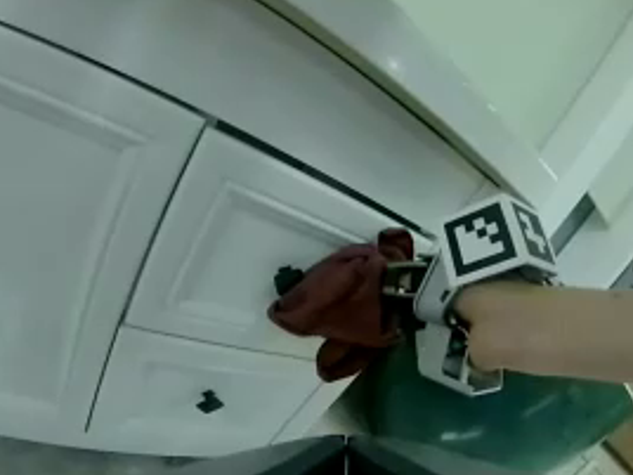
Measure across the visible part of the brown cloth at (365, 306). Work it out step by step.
Real size: about 11.9 cm
Endpoints: (326, 259), (396, 342)
Apparent size = sqrt((396 - 326)^2 + (342 - 259)^2) = 109 px
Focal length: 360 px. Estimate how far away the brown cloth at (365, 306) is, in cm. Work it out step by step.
Distance from the camera = focal length * real size / apparent size = 360 * 11.9 / 109 = 39.3 cm
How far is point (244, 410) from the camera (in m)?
0.470
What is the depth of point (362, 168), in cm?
32.0
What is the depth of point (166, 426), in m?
0.434
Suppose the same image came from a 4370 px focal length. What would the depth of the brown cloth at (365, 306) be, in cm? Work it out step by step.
Distance from the camera = focal length * real size / apparent size = 4370 * 11.9 / 109 = 477.1 cm
